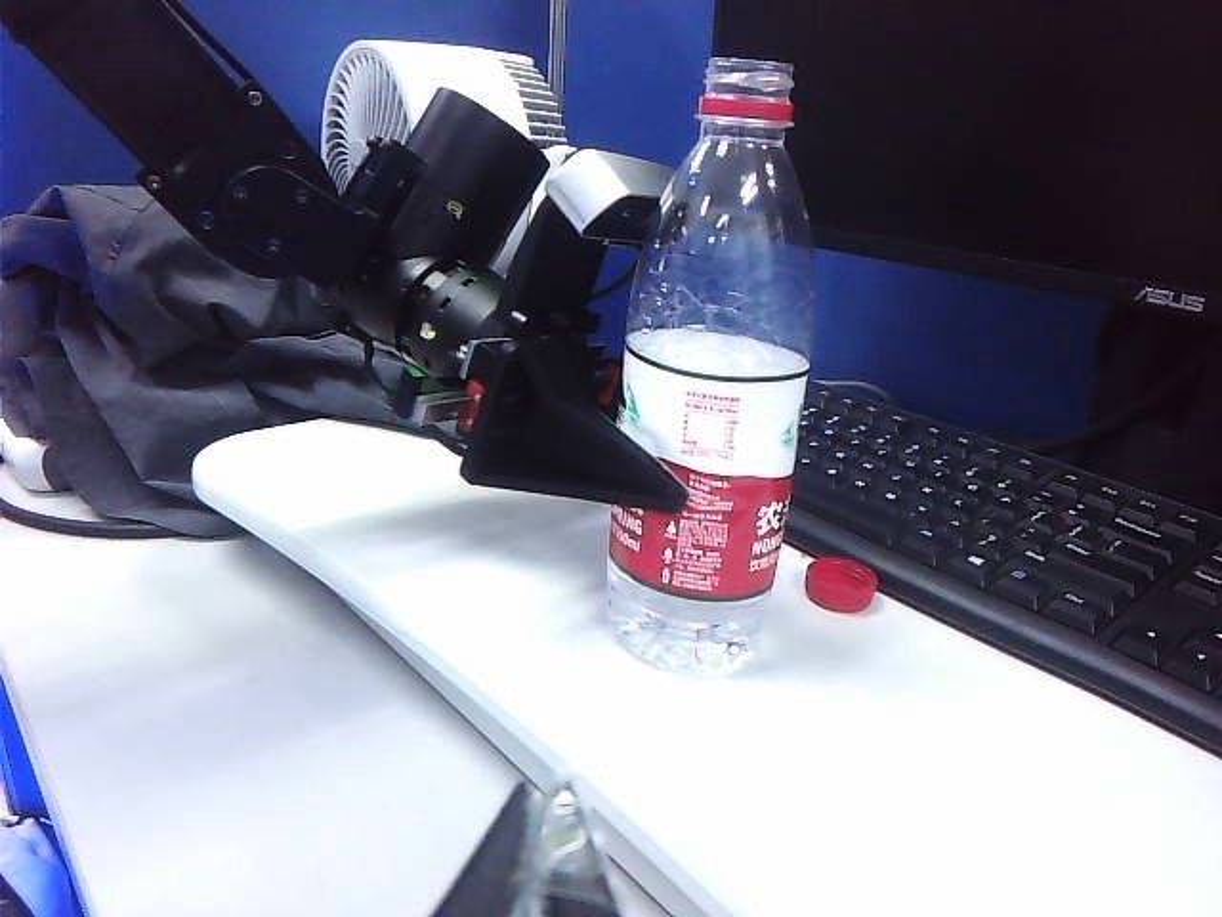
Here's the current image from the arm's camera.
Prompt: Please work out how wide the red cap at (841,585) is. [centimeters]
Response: The red cap at (841,585) is roughly 3.2 centimeters across.

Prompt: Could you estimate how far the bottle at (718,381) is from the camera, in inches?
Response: The range from the camera to the bottle at (718,381) is 11.8 inches.

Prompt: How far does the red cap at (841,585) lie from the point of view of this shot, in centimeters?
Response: Measured from the camera, the red cap at (841,585) is 40.4 centimeters away.

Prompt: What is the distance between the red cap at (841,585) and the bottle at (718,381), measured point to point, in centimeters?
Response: The distance of the red cap at (841,585) from the bottle at (718,381) is about 15.2 centimeters.

